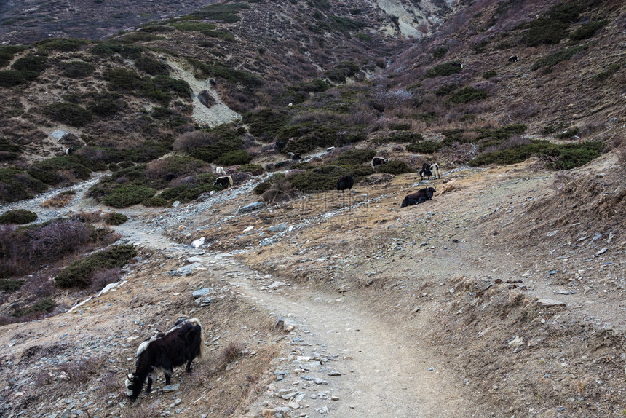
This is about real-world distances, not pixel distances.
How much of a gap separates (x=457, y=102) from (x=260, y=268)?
90.0 feet

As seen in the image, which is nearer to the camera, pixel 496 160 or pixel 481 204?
pixel 481 204

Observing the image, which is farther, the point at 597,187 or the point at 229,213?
the point at 229,213

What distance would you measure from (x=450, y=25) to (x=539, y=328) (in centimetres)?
5766

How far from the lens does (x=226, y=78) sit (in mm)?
50125

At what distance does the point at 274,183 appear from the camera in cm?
1781

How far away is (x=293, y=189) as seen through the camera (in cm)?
1736

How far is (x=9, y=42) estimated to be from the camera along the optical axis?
5725cm

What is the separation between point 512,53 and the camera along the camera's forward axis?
32.7 meters

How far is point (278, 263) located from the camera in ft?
34.4

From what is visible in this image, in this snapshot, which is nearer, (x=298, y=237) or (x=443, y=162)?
(x=298, y=237)

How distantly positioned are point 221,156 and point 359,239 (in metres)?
23.7

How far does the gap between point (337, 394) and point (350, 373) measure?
0.56m

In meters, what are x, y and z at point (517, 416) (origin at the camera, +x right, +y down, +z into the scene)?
(2.11, 2.13, 3.48)

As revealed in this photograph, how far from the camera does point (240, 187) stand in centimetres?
2195

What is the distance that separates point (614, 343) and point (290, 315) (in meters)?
5.42

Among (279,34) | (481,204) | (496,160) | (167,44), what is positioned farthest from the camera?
(279,34)

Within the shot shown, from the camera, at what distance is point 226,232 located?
1438 centimetres

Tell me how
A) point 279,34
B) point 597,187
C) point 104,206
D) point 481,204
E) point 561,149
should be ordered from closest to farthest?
1. point 597,187
2. point 481,204
3. point 561,149
4. point 104,206
5. point 279,34

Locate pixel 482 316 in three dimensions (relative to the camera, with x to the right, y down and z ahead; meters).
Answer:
(2.66, 1.69, 5.31)

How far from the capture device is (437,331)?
18.6 feet

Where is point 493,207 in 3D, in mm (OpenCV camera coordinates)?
(5328, -54, 9953)

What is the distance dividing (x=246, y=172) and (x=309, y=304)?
18.6 metres
